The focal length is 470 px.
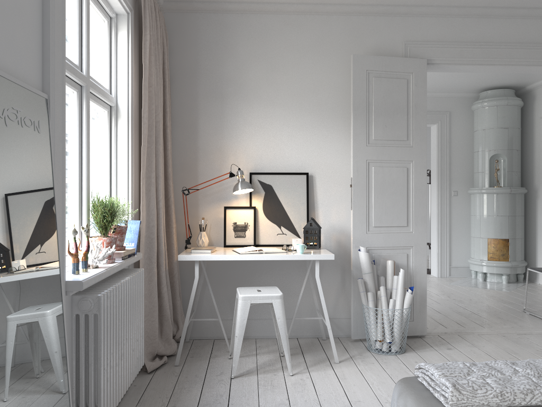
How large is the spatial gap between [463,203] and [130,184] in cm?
562

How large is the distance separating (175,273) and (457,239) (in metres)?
4.98

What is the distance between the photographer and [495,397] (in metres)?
1.36

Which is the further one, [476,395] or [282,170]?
[282,170]

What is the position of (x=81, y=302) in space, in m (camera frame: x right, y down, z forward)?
(-0.83, 0.44, 2.05)

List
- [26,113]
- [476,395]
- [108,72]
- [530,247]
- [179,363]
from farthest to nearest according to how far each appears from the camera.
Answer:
[530,247]
[179,363]
[108,72]
[26,113]
[476,395]

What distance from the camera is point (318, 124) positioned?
3973mm

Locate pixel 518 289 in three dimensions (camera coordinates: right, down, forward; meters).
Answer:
(3.26, 1.14, 6.16)

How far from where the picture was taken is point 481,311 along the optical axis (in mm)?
4900

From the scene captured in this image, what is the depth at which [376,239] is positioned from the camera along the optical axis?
152 inches

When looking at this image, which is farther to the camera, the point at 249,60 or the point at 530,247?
the point at 530,247

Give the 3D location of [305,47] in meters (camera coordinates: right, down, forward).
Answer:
(0.29, -1.30, 3.97)

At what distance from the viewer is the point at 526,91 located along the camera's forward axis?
6.80m

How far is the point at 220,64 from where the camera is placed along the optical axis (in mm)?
3935

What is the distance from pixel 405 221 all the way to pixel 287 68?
1.62 meters

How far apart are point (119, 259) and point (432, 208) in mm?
5752

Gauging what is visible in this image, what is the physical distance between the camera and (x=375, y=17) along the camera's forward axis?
400cm

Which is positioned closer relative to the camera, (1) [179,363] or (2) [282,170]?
(1) [179,363]

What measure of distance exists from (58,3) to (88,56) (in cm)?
63

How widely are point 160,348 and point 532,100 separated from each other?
6171 millimetres

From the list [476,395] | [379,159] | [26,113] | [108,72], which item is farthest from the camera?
[379,159]

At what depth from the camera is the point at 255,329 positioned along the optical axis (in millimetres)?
3953

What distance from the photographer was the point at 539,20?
13.3 feet
